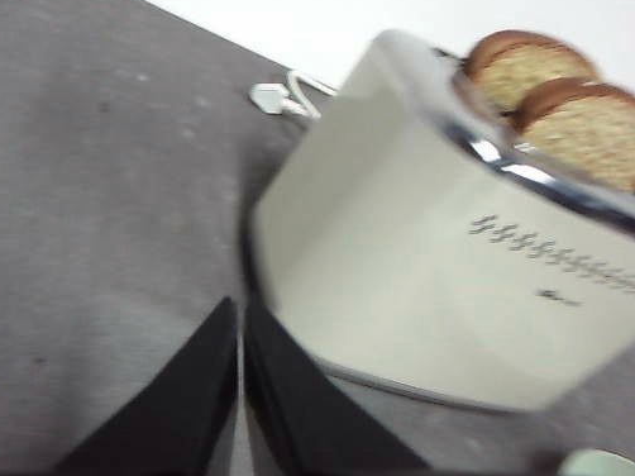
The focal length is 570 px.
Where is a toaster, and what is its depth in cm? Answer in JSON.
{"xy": [421, 262], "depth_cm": 30.2}
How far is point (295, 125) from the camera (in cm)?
65.4
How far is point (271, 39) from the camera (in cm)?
77.7
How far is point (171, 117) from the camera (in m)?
0.535
